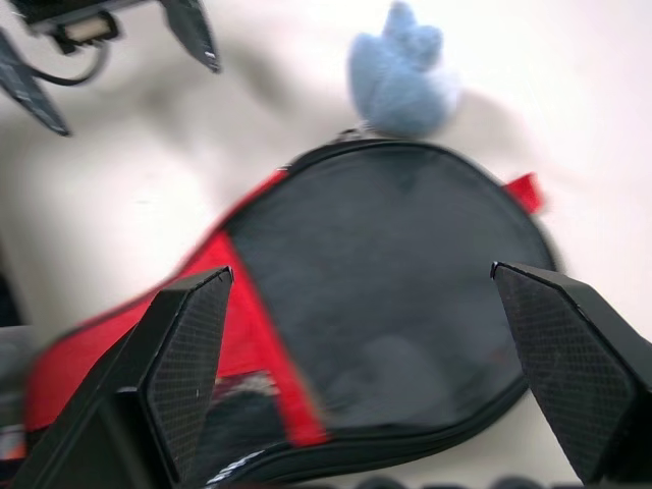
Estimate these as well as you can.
> Camera-to-case at (386, 296) range in millimetres?
Somewhere near 224 millimeters.
> which one is more distant the surface at (116, 370) or the surface at (346, 301)
The surface at (346, 301) is further away.
> distance the case at (386, 296) and the surface at (300, 76)
Answer in millimetres.
About 187 millimeters, straight-line.
> How far off is the surface at (482, 176) from whoever took this picture in millimetres?
I'd estimate 254 millimeters.
> From the camera's point of view, which is nearer: the surface at (300, 76) or the surface at (357, 346)?
The surface at (357, 346).
> Which of these is closer to the viewer: the surface at (145, 138) or the surface at (518, 269)?
That would be the surface at (518, 269).
> how far away is the surface at (482, 176) from the surface at (518, 269)
Answer in millimetres.
They're about 176 millimeters apart.
